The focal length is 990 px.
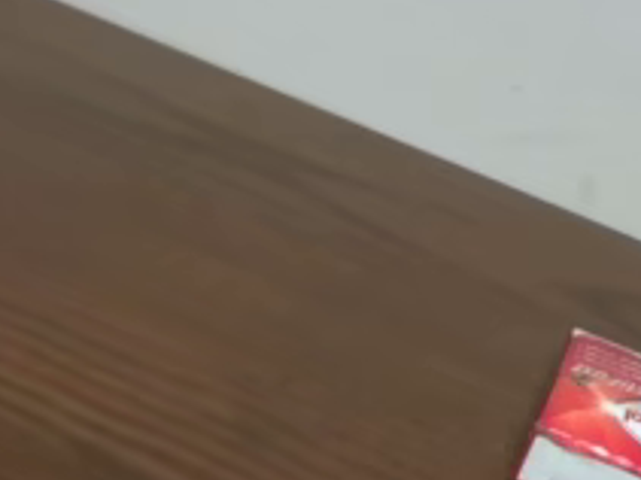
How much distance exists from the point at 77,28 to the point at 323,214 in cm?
23.2

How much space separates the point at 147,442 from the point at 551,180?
0.328 meters

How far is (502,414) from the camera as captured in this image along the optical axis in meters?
0.409

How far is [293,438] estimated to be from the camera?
1.220ft

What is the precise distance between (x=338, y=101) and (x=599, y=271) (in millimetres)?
199

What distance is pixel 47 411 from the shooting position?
1.180 feet

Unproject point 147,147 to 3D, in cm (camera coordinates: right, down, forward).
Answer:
(-8.5, -4.6, 55.0)

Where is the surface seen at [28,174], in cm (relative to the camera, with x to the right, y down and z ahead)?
(-12.9, -2.8, 49.8)

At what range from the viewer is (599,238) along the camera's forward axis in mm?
578

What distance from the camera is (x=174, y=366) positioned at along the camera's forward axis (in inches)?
15.55

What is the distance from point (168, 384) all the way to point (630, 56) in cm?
32.1

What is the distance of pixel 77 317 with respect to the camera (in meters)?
0.410

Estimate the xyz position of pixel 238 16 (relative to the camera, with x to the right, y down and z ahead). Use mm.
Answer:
(-45, -135, 642)

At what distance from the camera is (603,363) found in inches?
15.39

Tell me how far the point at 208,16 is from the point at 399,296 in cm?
26.2

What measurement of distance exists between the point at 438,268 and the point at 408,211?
0.058m

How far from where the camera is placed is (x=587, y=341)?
0.403 metres

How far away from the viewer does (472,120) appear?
60.2 cm
